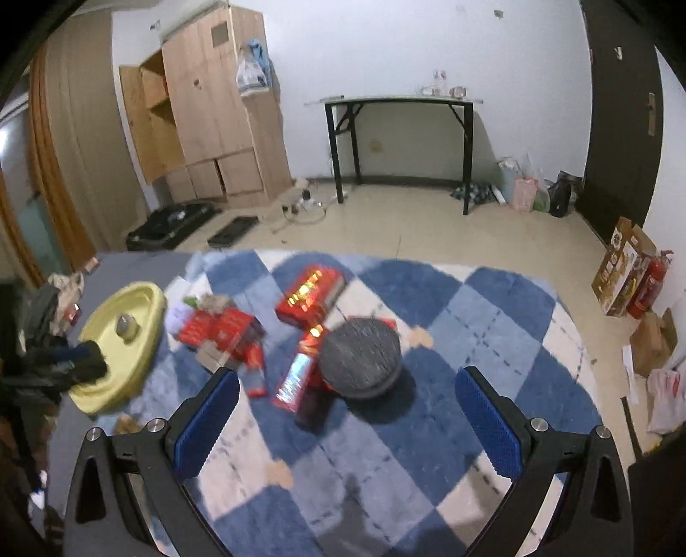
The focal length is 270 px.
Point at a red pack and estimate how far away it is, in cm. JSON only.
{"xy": [305, 304], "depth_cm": 33.2}
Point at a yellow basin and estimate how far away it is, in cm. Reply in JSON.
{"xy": [141, 300], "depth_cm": 43.0}
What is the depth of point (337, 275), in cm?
36.3
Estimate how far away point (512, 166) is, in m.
1.31
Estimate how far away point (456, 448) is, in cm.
19.5
